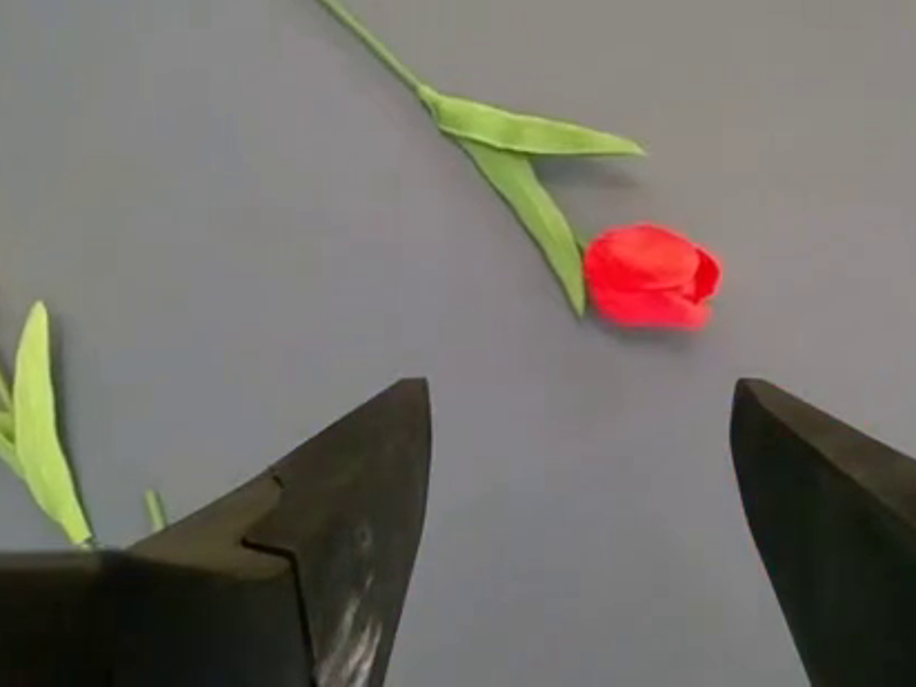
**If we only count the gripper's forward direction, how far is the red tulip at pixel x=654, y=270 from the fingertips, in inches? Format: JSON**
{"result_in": 5.2}

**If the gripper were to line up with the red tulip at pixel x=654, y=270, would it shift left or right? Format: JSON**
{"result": "right"}

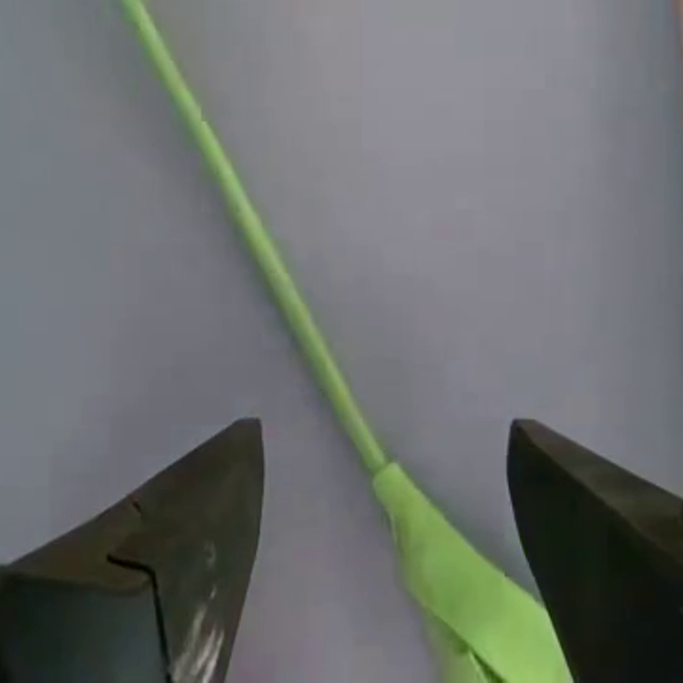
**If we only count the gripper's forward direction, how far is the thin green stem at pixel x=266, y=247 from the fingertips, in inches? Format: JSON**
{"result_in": 1.2}

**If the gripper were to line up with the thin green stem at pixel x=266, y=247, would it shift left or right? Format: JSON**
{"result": "left"}

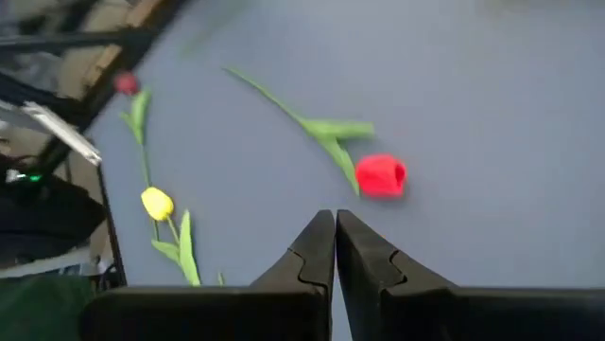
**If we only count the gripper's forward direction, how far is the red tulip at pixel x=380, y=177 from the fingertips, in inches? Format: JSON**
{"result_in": 5.7}

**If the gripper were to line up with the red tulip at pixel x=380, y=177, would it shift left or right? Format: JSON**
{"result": "right"}

